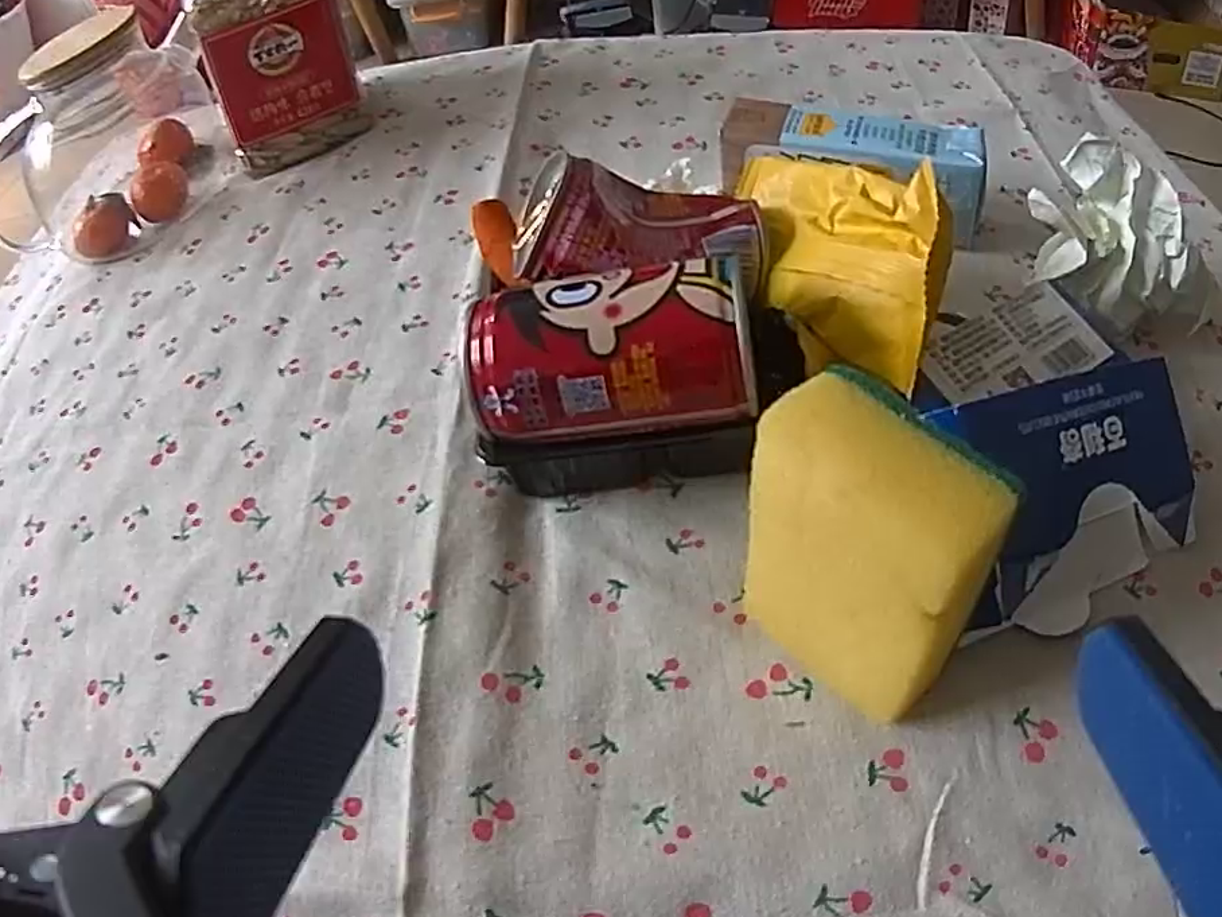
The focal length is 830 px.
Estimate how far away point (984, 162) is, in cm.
33.3
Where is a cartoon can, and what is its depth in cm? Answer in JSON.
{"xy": [653, 346], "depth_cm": 23.3}
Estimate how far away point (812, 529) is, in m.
0.191
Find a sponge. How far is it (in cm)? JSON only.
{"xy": [878, 523], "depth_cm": 17.6}
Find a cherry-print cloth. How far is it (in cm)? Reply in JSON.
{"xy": [623, 893], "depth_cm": 18.6}
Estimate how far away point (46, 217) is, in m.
0.359
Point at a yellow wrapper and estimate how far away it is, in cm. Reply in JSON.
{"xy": [855, 237], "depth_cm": 26.9}
